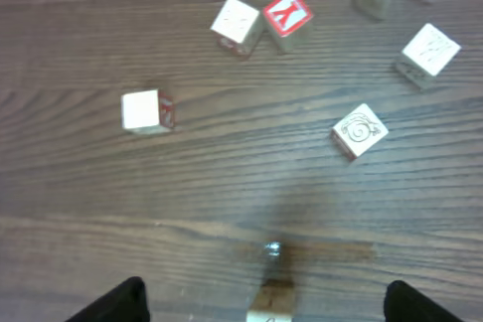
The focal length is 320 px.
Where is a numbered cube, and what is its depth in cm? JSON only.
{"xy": [430, 50], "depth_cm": 23.3}
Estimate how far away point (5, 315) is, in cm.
30.3
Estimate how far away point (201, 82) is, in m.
0.289
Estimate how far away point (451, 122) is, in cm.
25.9
